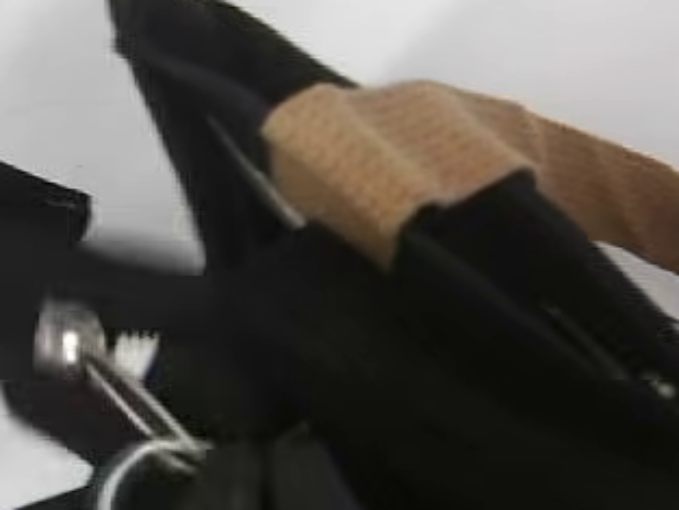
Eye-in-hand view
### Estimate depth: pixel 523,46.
about 35.7 centimeters

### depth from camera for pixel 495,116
about 22.4 centimeters

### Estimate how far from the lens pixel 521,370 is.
about 15.3 centimeters

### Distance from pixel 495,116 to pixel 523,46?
about 14.1 centimeters

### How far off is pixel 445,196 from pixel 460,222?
about 0.9 centimeters

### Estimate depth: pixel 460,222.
about 17.5 centimeters

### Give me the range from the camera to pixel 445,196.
about 16.7 centimeters

